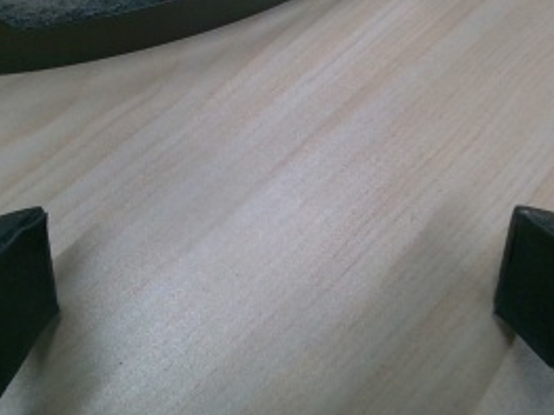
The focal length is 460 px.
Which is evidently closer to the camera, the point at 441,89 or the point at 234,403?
the point at 234,403

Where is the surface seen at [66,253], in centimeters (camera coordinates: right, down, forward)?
(-4.6, 1.0, 9.6)

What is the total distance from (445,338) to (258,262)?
4.1 cm

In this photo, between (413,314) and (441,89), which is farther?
(441,89)

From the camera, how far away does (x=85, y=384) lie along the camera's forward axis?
0.282 feet

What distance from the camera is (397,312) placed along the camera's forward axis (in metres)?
0.099

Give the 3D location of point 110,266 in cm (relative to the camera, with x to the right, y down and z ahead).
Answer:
(-3.6, 1.3, 9.6)

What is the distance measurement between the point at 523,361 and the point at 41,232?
0.097 m

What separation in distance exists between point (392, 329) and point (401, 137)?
4.8cm

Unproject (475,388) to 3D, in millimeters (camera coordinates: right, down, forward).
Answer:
(38, 36, 95)

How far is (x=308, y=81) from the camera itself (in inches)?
4.83

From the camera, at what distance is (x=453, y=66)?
13.0cm

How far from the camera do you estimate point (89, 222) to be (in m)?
0.099

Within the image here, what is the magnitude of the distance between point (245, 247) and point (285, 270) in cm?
1.0

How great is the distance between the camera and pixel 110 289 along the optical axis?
0.308 feet

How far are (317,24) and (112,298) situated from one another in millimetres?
94

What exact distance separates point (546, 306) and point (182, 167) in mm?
77

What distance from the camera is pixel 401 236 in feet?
0.350

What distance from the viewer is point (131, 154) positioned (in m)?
0.108

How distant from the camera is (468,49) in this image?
0.133 meters
